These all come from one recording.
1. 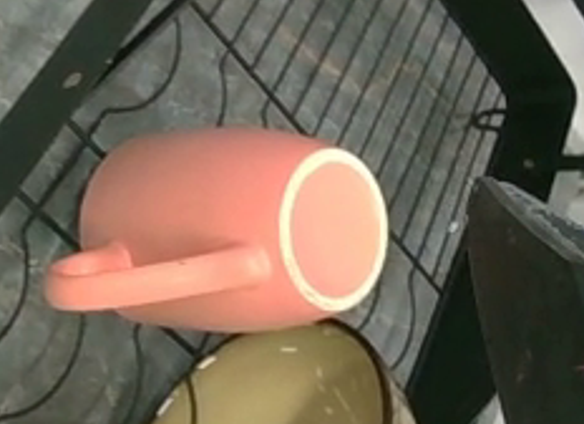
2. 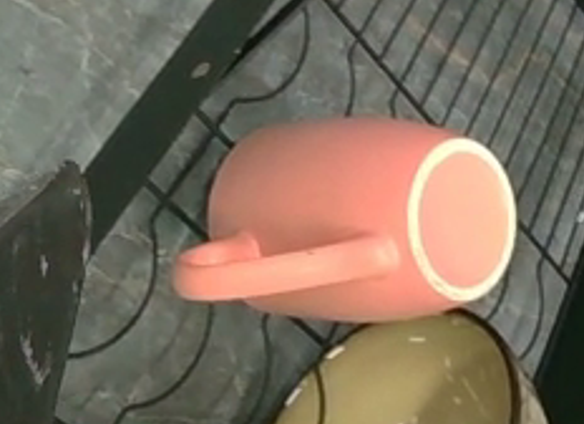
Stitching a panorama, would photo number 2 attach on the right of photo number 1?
no
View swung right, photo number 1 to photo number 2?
no
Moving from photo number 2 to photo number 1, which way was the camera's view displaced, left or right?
right
